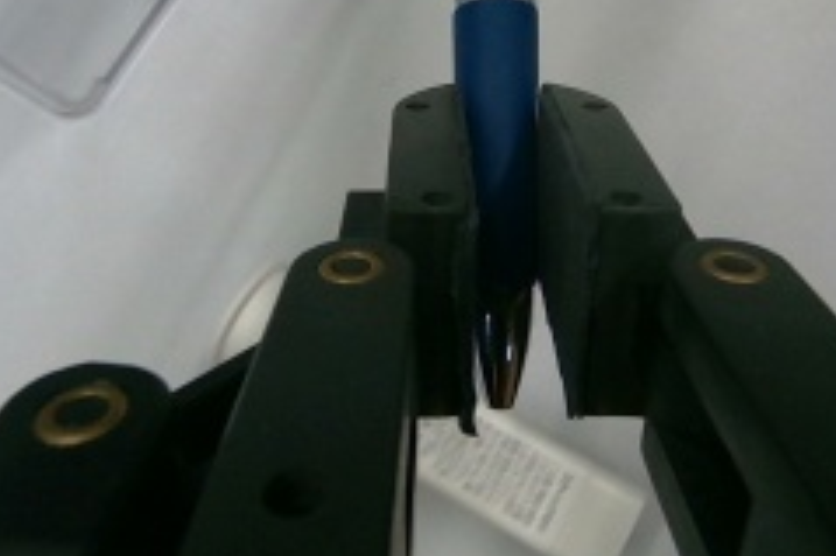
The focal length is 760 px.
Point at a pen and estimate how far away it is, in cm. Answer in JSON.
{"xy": [494, 29], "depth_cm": 9.5}
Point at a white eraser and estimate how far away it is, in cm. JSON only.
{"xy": [526, 491], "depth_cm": 14.5}
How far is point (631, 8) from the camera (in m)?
0.188
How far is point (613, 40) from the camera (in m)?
0.186
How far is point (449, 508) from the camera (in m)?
0.164
